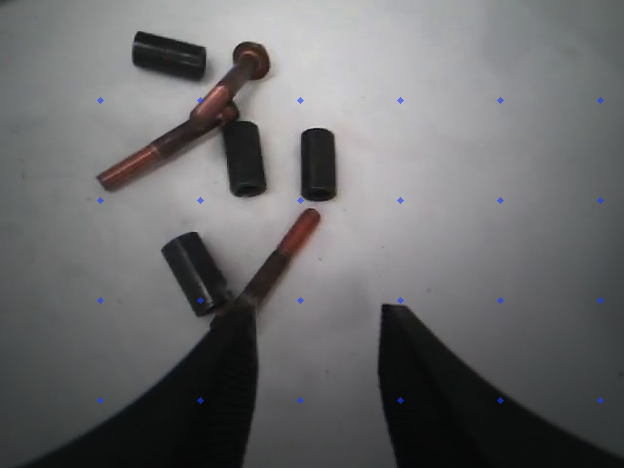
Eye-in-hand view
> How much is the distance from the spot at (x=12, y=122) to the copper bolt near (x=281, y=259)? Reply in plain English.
The distance of the spot at (x=12, y=122) from the copper bolt near (x=281, y=259) is about 0.146m.
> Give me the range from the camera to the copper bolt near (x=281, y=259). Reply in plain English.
The copper bolt near (x=281, y=259) has a depth from the camera of 0.229m.
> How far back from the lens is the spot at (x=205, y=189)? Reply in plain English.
From the lens, the spot at (x=205, y=189) is about 0.243m away.
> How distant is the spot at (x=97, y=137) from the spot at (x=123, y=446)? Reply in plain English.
Taking depth into account, the spot at (x=123, y=446) and the spot at (x=97, y=137) are 0.207m apart.
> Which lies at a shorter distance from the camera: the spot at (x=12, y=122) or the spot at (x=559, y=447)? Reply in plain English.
Comparing the spot at (x=12, y=122) with the spot at (x=559, y=447), the nearer to the camera is the spot at (x=559, y=447).
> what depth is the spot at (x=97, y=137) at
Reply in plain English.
The range from the camera to the spot at (x=97, y=137) is 0.241m.
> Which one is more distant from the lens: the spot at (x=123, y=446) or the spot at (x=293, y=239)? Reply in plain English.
Depth comparison of the spot at (x=123, y=446) and the spot at (x=293, y=239): the farther is the spot at (x=293, y=239).
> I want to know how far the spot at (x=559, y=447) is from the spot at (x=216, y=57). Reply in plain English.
Straight-line distance, the spot at (x=559, y=447) to the spot at (x=216, y=57): 0.253m.
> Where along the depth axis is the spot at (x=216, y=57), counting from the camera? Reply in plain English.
The spot at (x=216, y=57) has a depth from the camera of 0.270m.
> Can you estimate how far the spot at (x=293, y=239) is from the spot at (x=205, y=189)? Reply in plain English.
The Euclidean distance from the spot at (x=205, y=189) to the spot at (x=293, y=239) measures 0.052m.
